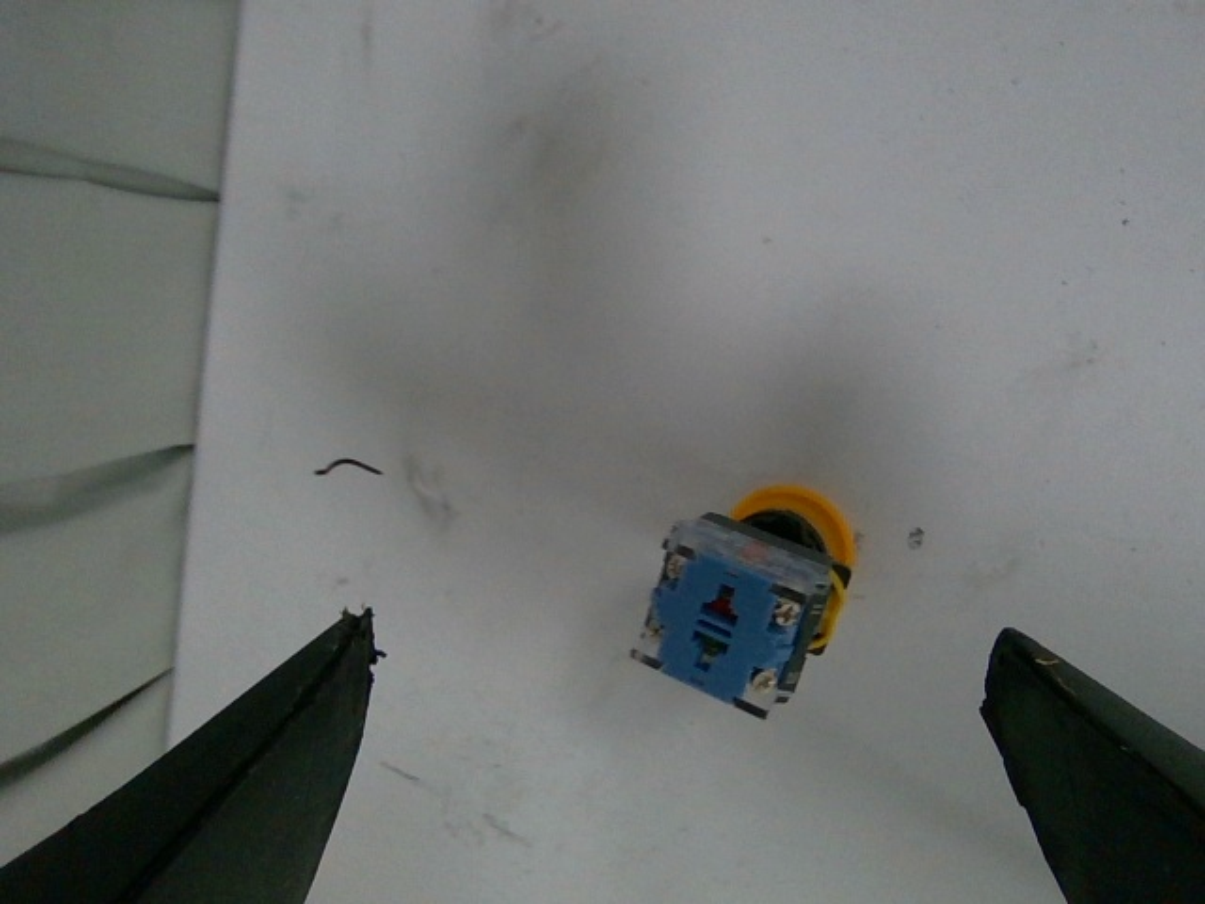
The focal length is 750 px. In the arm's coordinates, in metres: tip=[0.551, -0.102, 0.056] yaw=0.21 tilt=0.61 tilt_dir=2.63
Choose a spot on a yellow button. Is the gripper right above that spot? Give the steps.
Yellow button: at (739, 614)
Where the gripper would land: (839, 485)
Offset right in the picture ≈ -0.007 m
Offset up in the picture ≈ -0.017 m
Picture right, in the arm's axes = (cos(yaw), sin(yaw)) = (cos(0.21), sin(0.21)) = (0.978, 0.208)
Picture up, in the arm's axes = (-sin(yaw), cos(yaw)) = (-0.208, 0.978)
Move = offset right · picture right + offset up · picture up = -0.007 · (0.978, 0.208) + (-0.017) · (-0.208, 0.978) = (-0.003, -0.018) m
Target = tip + move = (0.551, -0.102) + (-0.003, -0.018) = (0.548, -0.120) m
Distance to move = √((-0.003)² + (-0.018)²) = 0.018 m
Lined up (within 0.02 m)? 0.018 < 0.02, so yes
